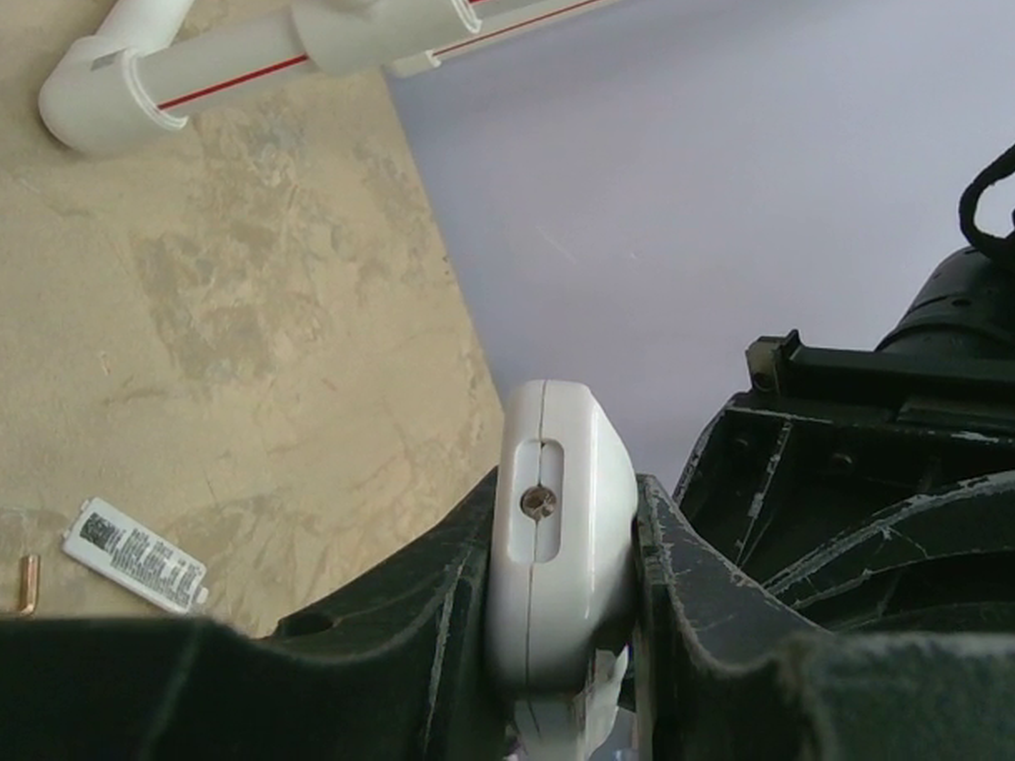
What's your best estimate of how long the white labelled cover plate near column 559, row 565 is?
Probably 4.4 cm.

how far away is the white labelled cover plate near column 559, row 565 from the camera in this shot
Roughly 9.6 cm.

